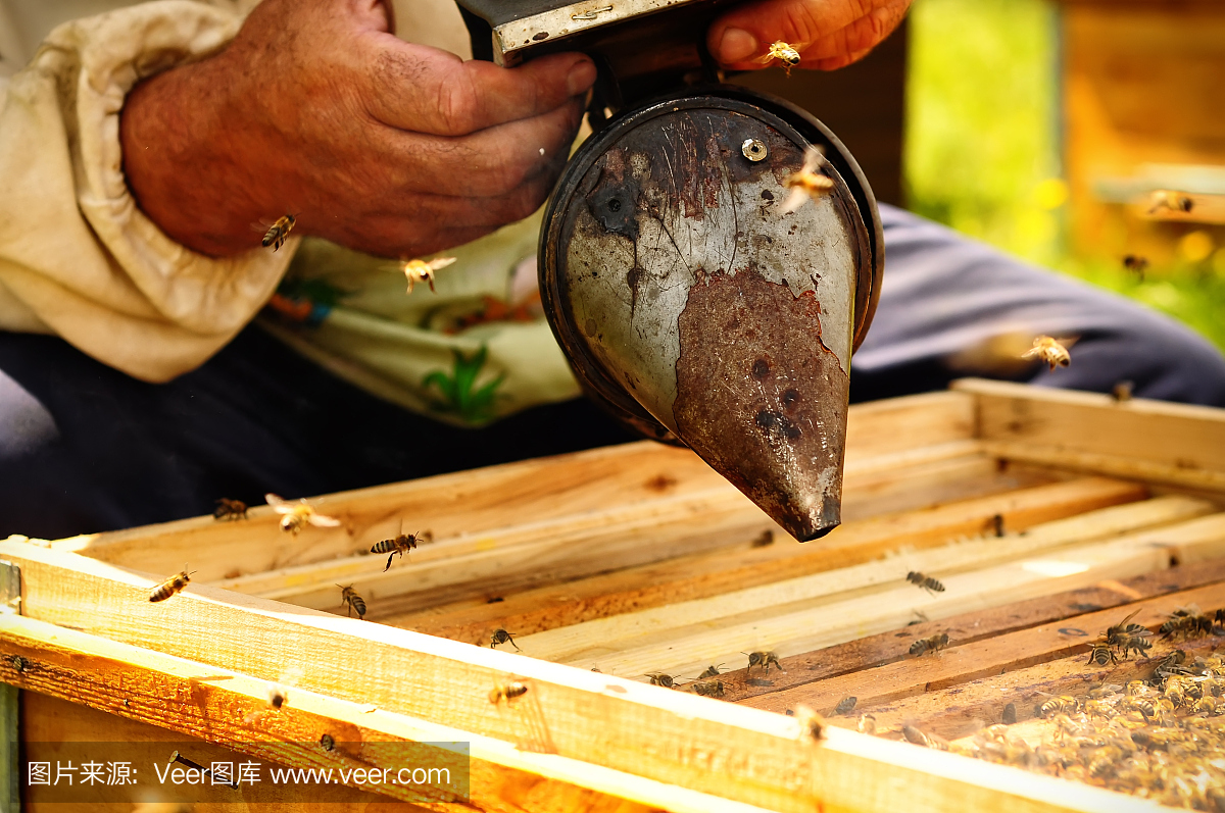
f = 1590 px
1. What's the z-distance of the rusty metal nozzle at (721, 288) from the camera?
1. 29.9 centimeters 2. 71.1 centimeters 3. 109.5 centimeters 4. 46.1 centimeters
4
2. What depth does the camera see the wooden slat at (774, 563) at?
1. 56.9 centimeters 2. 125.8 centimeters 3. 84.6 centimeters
1
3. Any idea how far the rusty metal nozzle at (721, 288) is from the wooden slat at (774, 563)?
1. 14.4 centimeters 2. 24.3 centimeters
1
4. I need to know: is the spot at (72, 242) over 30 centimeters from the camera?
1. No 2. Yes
2
